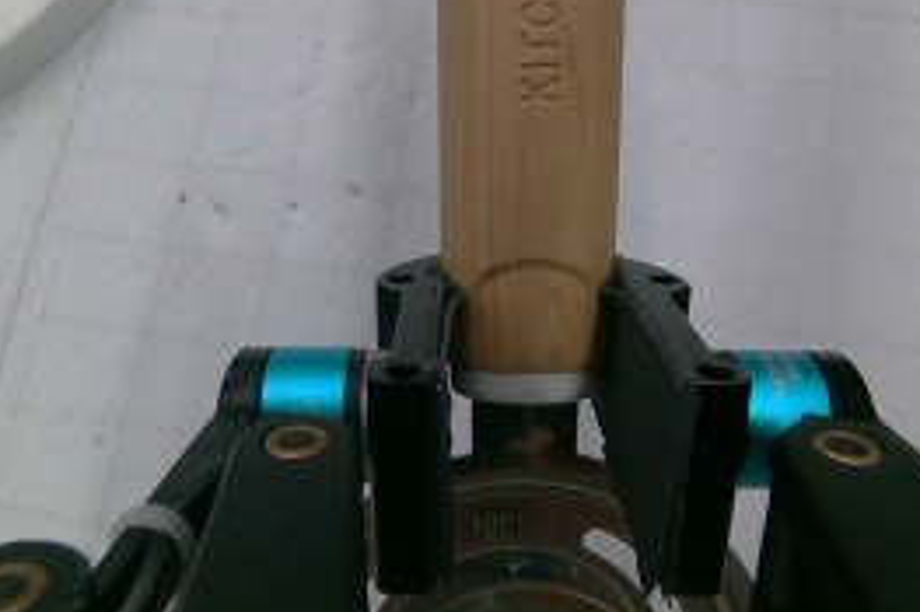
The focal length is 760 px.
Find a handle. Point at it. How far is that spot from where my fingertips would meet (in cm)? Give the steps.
Where the fingertips would meet: at (516, 336), depth ≈ 11.4 cm
Handle: at (526, 78), depth ≈ 8.3 cm
Forward = object depth - fingertip depth = 8.3 - 11.4 = -3.1 cm
Right of the fingertips ≈ -0.1 cm
Down from the fingertips ≈ -3.0 cm
Distance = √(forward² + right² + down²) = √((-3.1)² + (-0.1)² + (-3.0)²) = 4.3 cm
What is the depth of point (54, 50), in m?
0.180
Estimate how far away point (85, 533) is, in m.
0.152
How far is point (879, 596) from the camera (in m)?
0.051
